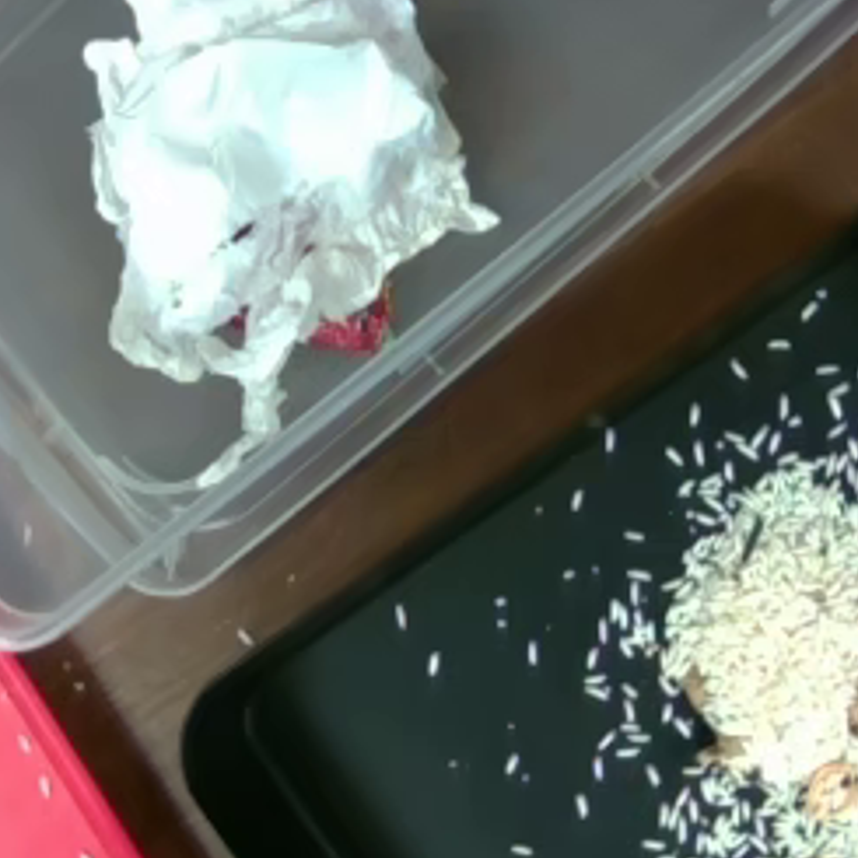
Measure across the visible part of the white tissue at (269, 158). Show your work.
Real size ~ 9.9 cm
Edges: (110, 220), (436, 93)
Size in the image = sqrt((436 - 110)**2 + (220 - 93)**2) = 350 px
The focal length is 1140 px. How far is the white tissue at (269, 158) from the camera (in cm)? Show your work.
Distance from the camera = focal length * real size / size in the image = 1140 * 9.9 / 350 = 32.2 cm
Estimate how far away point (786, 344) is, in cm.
33.5
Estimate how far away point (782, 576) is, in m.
0.33
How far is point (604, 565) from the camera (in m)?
0.34
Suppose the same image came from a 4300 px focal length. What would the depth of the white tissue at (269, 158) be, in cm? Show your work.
Distance from the camera = focal length * real size / size in the image = 4300 * 9.9 / 350 = 121.6 cm
